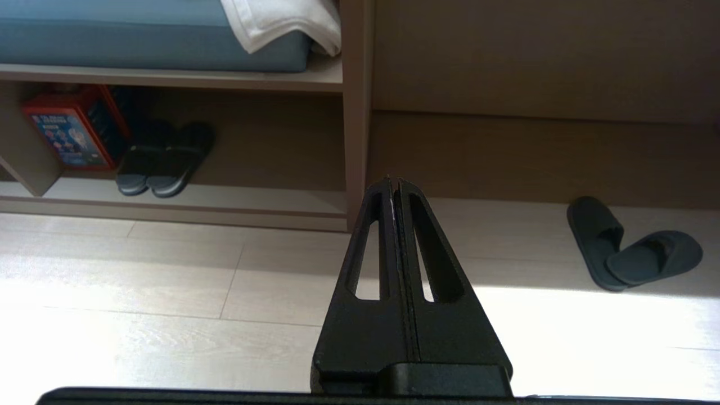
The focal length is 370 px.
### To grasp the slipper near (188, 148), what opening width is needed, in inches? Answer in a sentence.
From the image, the width of the slipper near (188, 148) is estimated at 4.1 inches.

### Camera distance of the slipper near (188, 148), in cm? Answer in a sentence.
Seen from the camera, the slipper near (188, 148) lies at a depth of 100.6 centimetres.

